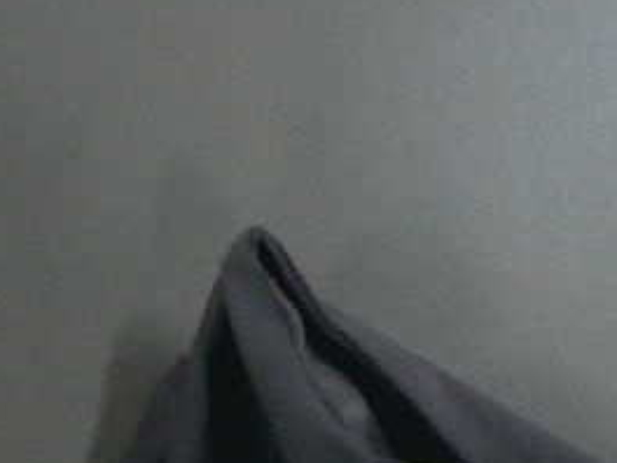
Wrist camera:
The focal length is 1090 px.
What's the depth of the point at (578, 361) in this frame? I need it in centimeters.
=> 21.4
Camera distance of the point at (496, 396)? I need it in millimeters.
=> 209
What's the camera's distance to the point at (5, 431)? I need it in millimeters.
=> 194
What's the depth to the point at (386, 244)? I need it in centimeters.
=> 21.1
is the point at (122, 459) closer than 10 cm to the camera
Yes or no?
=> No
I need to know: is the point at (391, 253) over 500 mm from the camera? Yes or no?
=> No
